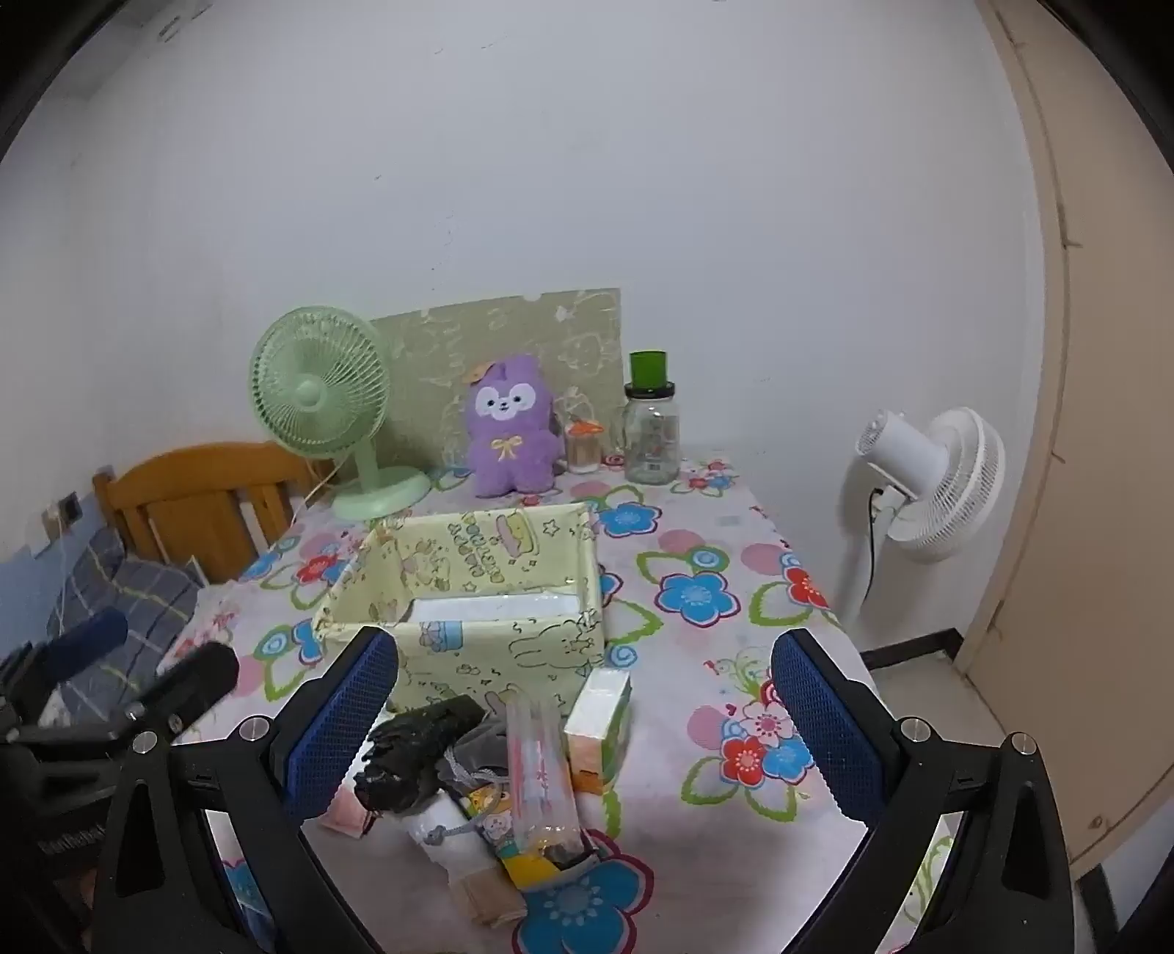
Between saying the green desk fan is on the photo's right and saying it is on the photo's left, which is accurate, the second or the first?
the second
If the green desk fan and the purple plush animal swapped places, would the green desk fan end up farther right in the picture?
yes
